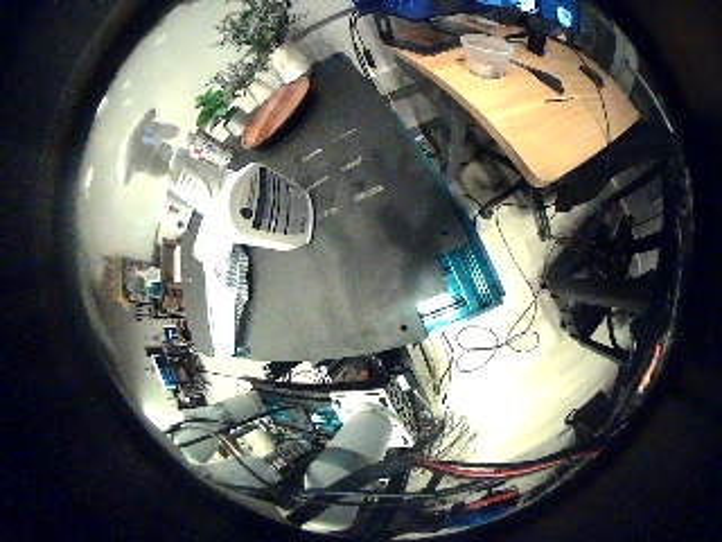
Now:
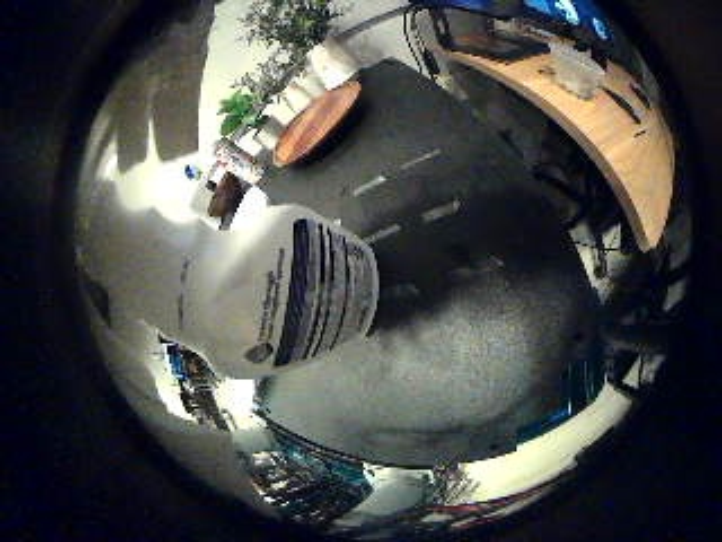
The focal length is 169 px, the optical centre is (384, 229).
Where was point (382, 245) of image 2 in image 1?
[317, 189]
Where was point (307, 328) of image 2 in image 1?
[270, 208]
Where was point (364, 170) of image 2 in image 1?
[309, 145]
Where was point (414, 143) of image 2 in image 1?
[341, 124]
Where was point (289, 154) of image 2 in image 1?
[256, 137]
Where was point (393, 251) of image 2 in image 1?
[324, 191]
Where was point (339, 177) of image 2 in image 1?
[293, 151]
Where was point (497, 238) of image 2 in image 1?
[381, 175]
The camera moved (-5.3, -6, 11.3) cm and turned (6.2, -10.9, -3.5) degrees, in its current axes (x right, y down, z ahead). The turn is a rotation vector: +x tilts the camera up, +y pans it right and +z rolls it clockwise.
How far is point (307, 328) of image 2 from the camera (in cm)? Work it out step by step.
In image 1: (270, 208)
Lens distortion: too large to triangulate
Estimated depth ≈ 7.2 cm
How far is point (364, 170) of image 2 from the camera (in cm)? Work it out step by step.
In image 1: (309, 145)
Lens distortion: too large to triangulate
Estimated depth ≈ 23.1 cm
